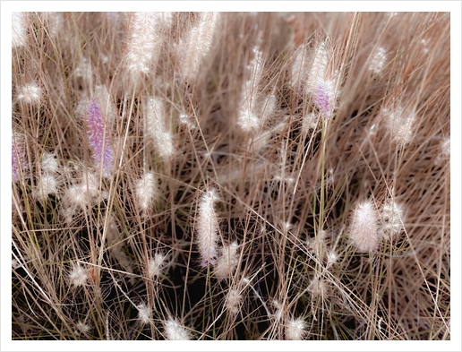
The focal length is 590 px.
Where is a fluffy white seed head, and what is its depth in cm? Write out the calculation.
Position in the image: (208, 228)
Edges: (206, 265), (209, 191)
Apparent span = sqrt((209 - 206)**2 + (265 - 191)**2) = 74 px
Real span ~ 10.8 cm
Distance from the camera = focal length * real span / apparent span = 590 * 10.8 / 74 = 86.1 cm
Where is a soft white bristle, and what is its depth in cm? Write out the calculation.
Position in the image: (364, 227)
Edges: (364, 201), (364, 251)
Apparent span = 251 - 201 = 50 px
Real span ~ 7.2 cm
Distance from the camera = focal length * real span / apparent span = 590 * 7.2 / 50 = 85.0 cm
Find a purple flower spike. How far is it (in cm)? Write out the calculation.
Position in the image: (99, 139)
Edges: (90, 100), (108, 176)
Apparent span = sqrt((108 - 90)**2 + (176 - 100)**2) = 78 px
Real span ~ 11.6 cm
Distance from the camera = focal length * real span / apparent span = 590 * 11.6 / 78 = 87.7 cm
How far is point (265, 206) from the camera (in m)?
0.967
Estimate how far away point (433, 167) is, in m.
0.986
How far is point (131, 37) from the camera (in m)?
0.867
